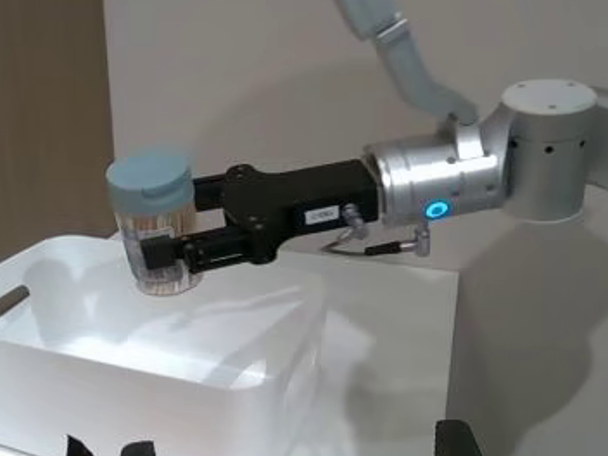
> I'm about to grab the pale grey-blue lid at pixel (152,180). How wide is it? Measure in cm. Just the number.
5.0
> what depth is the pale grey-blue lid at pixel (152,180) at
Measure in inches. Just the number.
15.7
